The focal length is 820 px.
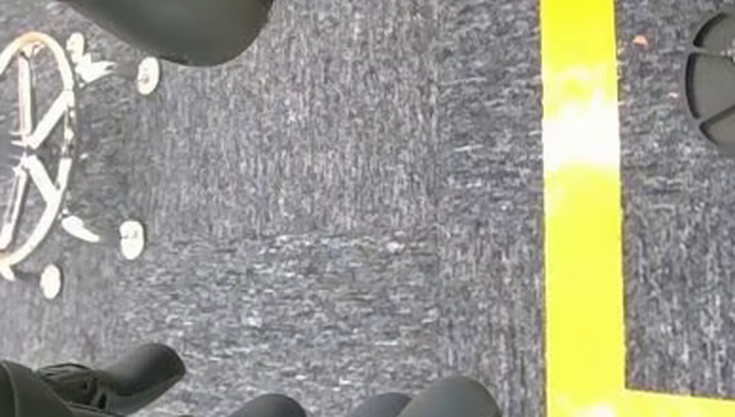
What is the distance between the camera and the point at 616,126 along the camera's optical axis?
0.809 m

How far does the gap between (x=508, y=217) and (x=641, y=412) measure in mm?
221

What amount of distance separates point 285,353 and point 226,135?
311 mm

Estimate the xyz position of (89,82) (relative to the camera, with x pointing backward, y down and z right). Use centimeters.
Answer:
(-130.1, -20.9, -46.0)

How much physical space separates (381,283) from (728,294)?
0.354 meters

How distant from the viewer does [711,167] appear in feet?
2.480

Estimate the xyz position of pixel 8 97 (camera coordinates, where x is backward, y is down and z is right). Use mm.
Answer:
(-1430, -204, -662)

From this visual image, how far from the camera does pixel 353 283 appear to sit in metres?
0.963

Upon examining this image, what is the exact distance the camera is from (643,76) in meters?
0.800

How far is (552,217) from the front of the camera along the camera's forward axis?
0.836 metres

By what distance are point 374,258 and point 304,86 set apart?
0.251 metres

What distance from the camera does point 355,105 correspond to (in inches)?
39.08

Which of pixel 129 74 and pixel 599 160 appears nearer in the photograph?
pixel 599 160

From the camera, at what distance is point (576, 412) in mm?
801

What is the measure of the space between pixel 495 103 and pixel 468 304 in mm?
214

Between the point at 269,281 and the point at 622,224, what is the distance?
0.438 m

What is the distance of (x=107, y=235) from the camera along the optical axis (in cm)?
122.7

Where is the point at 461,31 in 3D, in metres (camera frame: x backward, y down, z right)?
(-0.921, -0.197, 0.101)

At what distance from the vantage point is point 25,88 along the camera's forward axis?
1.403m

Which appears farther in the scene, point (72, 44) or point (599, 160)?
point (72, 44)
